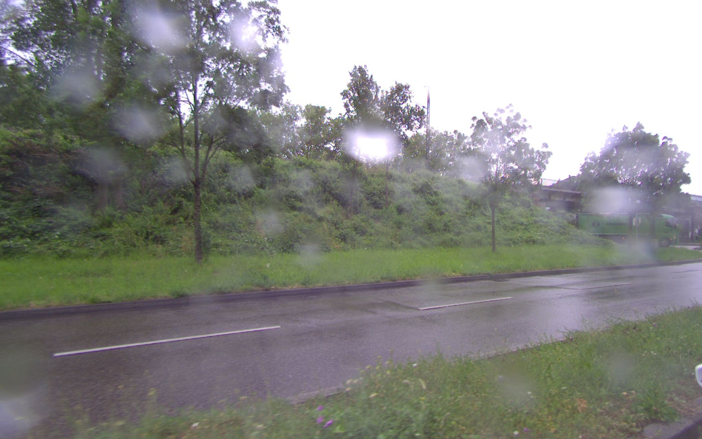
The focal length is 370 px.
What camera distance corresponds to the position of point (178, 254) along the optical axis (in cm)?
1400

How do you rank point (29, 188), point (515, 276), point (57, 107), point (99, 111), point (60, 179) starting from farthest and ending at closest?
point (60, 179) → point (29, 188) → point (515, 276) → point (99, 111) → point (57, 107)

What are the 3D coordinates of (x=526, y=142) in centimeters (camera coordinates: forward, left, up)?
(1837, -872, 368)

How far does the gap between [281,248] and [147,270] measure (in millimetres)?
5934

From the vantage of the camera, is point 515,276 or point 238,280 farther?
point 515,276

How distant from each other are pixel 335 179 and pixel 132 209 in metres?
13.2

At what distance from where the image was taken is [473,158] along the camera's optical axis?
776 inches

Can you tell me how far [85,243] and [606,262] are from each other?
2212cm

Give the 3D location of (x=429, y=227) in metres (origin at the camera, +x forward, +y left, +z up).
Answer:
(23.27, -4.92, -0.46)

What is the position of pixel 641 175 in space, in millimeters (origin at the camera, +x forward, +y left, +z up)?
(27378, -21604, 3168)

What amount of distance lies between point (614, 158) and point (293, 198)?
74.6ft

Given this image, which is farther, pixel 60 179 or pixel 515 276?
pixel 60 179

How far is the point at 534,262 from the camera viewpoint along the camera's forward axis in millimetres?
15572

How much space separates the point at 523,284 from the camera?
14789 mm

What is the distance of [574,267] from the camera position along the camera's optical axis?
16119mm

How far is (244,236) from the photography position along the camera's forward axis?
16.4 meters

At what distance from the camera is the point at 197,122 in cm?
1028

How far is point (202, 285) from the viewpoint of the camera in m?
8.91

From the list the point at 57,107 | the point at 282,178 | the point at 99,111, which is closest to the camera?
the point at 57,107

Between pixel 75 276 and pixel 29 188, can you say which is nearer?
pixel 75 276

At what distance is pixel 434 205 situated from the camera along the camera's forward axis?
2713 centimetres

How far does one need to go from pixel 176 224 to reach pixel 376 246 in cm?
899

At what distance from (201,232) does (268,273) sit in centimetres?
358
